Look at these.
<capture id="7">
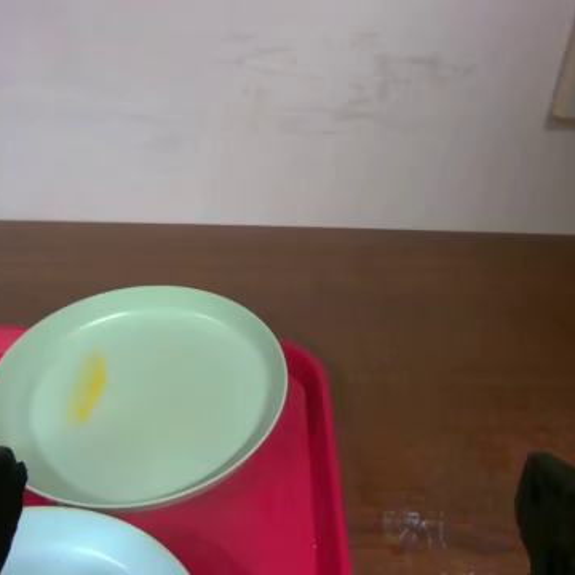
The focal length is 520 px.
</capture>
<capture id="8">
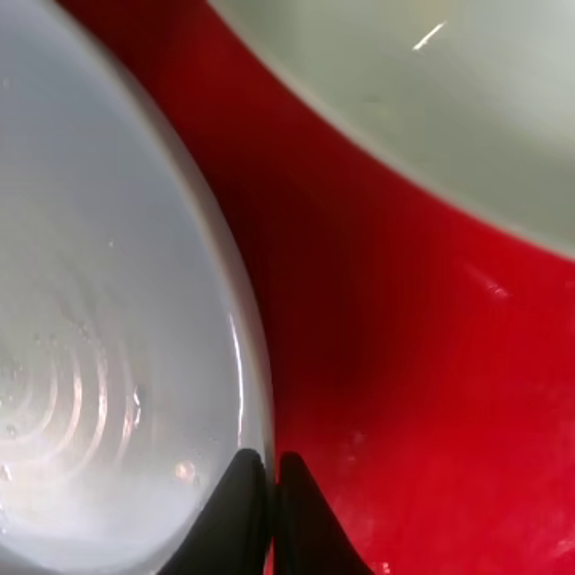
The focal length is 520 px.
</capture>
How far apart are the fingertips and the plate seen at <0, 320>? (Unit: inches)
2.8 inches
